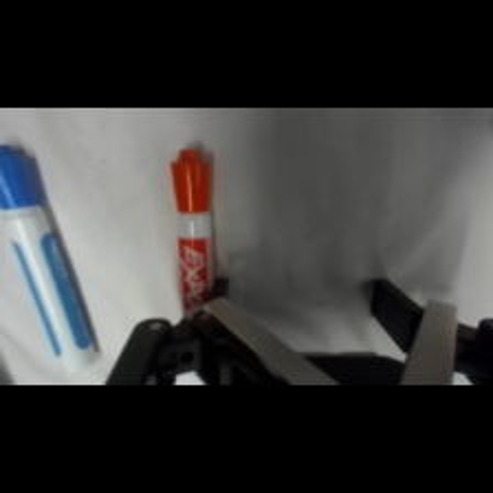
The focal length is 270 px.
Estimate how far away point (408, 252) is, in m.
0.14
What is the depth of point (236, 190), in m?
0.13
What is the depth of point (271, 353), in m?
0.08
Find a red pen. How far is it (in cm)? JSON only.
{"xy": [190, 172], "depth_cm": 11.8}
